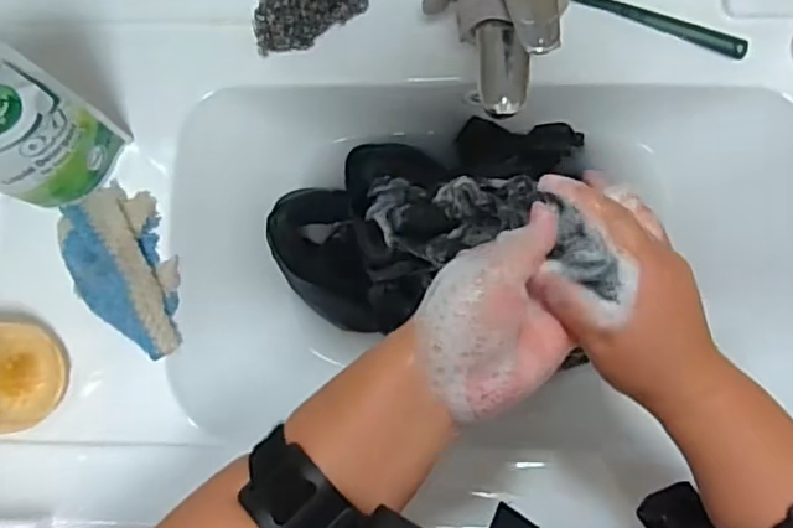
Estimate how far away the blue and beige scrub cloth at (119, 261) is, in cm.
52.9
